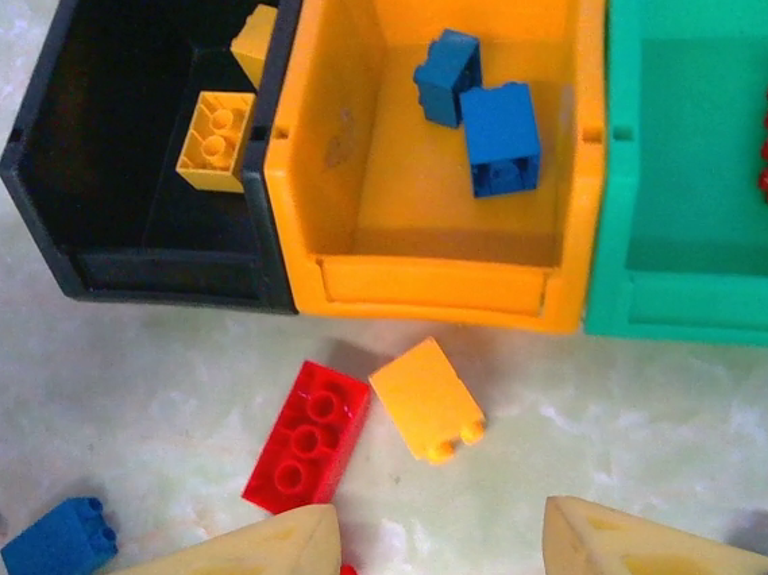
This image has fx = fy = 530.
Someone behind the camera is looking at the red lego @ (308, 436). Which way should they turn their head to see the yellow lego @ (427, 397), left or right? right
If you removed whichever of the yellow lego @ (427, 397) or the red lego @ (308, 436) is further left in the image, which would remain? the yellow lego
